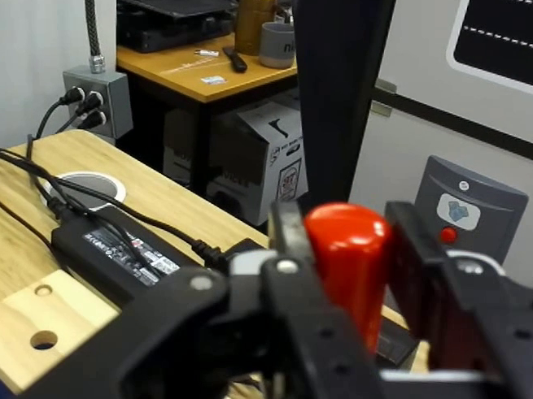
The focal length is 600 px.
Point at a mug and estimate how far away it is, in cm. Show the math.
Location: (277, 31)
Endpoints: (277, 22), (277, 67)
Size in the image = 67 - 22 = 45 px
Physical size ≈ 10.2 cm
Depth = focal length * physical size / size in the image = 600 * 10.2 / 45 = 136.0 cm
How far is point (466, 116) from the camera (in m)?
0.615
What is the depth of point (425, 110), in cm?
64.6
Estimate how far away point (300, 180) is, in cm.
215.3
